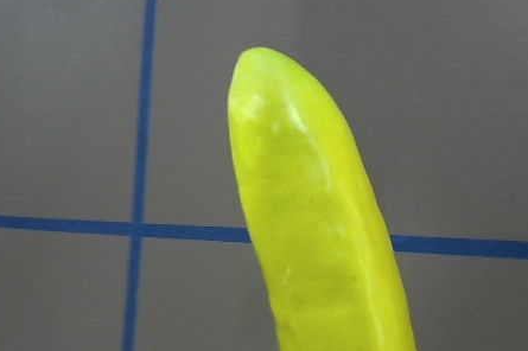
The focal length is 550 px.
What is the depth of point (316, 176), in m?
0.147
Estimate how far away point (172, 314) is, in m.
0.383
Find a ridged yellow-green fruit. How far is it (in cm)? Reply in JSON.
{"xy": [317, 230], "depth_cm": 14.5}
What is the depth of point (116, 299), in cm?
40.2
